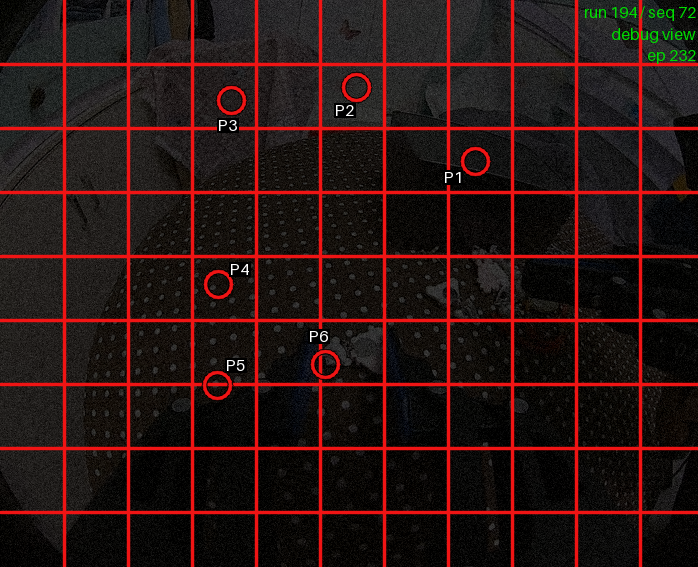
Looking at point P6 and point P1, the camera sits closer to point P6.
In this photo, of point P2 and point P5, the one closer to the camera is point P5.
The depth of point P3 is 0.680 metres.
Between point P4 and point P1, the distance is 0.239 metres.
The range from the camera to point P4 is 0.146 metres.
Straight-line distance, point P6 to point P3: 0.890 metres.
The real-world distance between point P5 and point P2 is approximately 1.647 metres.
